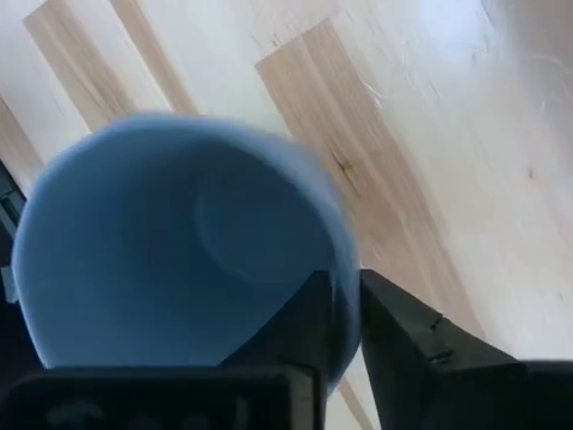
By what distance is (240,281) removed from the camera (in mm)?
163

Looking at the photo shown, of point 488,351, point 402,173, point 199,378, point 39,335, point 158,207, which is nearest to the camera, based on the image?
point 199,378

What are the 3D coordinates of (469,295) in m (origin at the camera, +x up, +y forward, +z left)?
(-0.038, 0.179, -0.087)

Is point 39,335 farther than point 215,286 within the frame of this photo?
No

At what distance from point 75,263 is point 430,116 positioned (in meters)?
0.144

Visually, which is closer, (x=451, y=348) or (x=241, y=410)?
(x=241, y=410)

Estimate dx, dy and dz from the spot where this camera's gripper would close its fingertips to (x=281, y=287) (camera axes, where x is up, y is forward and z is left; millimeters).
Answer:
(-11, 55, 18)

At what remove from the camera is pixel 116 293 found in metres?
0.125

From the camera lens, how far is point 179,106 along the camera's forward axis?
184 mm

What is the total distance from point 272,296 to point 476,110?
0.116m

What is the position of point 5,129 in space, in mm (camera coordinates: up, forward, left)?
(44, 204, 144)

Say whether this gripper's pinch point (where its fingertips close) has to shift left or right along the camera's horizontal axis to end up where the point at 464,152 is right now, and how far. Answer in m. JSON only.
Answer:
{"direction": "right", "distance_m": 0.062}

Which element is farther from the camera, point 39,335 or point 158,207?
point 158,207

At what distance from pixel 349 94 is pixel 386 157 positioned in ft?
0.104

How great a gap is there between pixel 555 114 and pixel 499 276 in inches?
2.92

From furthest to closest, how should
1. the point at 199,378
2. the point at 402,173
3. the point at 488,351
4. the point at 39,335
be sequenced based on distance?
the point at 402,173 > the point at 39,335 > the point at 488,351 > the point at 199,378

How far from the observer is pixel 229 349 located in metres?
0.134

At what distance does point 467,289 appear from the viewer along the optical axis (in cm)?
17.9

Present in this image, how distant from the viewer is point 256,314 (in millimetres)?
152

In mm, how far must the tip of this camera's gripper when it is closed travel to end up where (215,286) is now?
66

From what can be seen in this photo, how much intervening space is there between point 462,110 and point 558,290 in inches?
3.70

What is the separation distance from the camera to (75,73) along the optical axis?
19.0 cm

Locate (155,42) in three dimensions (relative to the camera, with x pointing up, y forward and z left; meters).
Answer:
(0.079, 0.179, 0.059)

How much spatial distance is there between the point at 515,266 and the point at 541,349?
0.147ft

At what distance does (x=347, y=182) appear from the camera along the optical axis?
177mm

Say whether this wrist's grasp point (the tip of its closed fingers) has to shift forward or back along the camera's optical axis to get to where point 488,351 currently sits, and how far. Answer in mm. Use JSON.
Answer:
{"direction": "back", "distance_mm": 48}

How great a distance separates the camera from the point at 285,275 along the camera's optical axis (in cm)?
16.2
